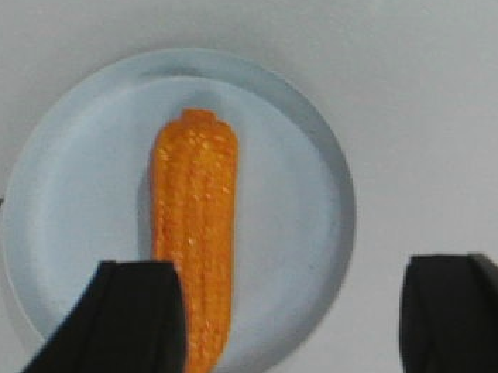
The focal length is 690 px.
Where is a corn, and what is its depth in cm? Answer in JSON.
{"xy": [195, 149], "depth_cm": 34.5}
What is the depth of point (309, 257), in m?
0.38
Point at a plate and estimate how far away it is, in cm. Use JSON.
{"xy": [76, 209], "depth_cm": 37.5}
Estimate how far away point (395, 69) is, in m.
0.40
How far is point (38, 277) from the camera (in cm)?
36.7
